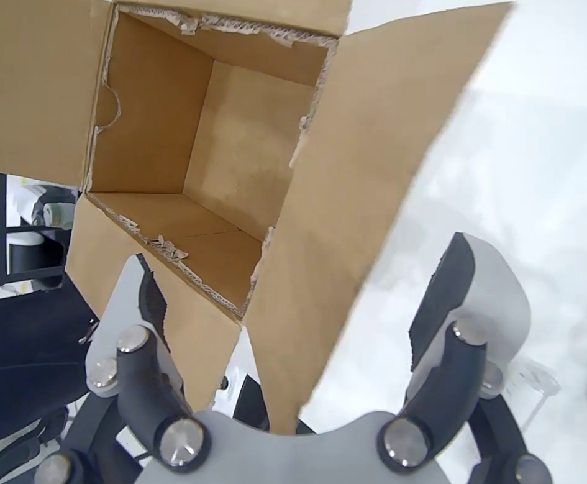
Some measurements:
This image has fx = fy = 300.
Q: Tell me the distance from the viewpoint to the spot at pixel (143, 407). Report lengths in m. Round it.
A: 0.07
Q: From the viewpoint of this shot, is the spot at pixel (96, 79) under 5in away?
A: nope
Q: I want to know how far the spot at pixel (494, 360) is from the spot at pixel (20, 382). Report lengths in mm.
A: 999
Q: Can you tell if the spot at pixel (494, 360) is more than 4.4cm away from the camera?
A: yep
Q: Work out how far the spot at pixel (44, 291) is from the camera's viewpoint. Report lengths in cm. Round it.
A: 84
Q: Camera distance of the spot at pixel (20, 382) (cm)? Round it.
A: 72
